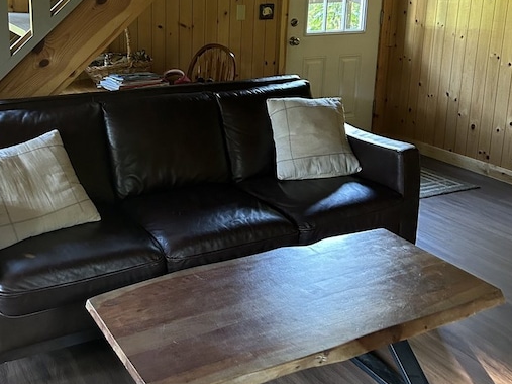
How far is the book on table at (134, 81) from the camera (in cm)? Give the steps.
Endpoints: (97, 84), (163, 79)
Actual size ≈ 39.2 cm
Size in the image = √((163 - 97)² + (84 - 79)²) = 66 px
Focal length ≈ 640 px
Distance from the camera = focal length × actual size / size in the image = 640 × 39.2 / 66 = 380.1 cm
